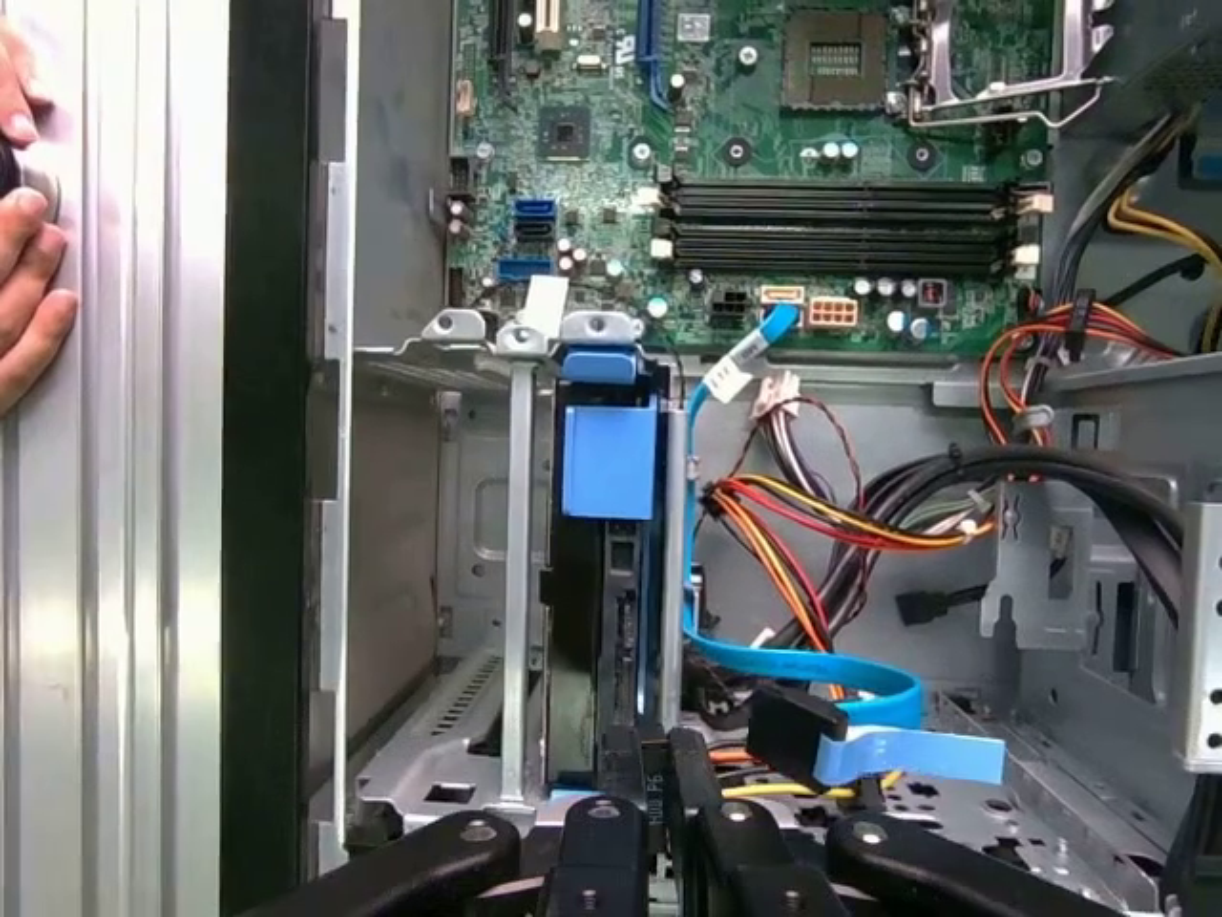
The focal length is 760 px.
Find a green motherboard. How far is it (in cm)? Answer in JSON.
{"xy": [711, 161], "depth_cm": 31.1}
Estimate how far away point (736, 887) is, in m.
0.090
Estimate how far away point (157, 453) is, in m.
0.351
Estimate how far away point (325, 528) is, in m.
0.173
